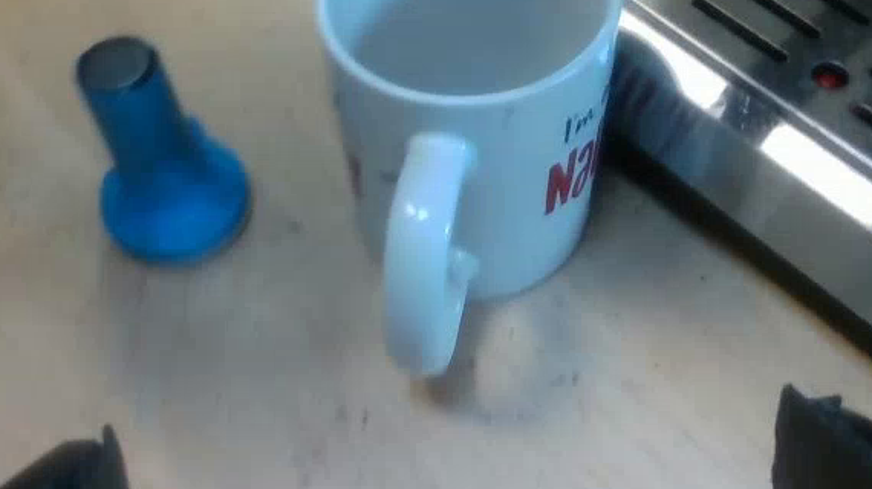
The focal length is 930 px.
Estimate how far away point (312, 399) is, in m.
0.29
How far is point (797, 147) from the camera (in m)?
0.26
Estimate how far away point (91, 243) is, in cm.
32.6
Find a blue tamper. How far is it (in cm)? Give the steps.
Location: (162, 161)
Endpoints: (145, 41), (188, 262)
Span in pixels = √((188 − 145)² + (262 − 41)²) = 225 px
Real span ≈ 7.3 cm
Distance from the camera = focal length × real span / span in pixels = 930 × 7.3 / 225 = 30.2 cm
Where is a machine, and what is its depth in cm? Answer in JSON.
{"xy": [790, 115], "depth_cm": 26.7}
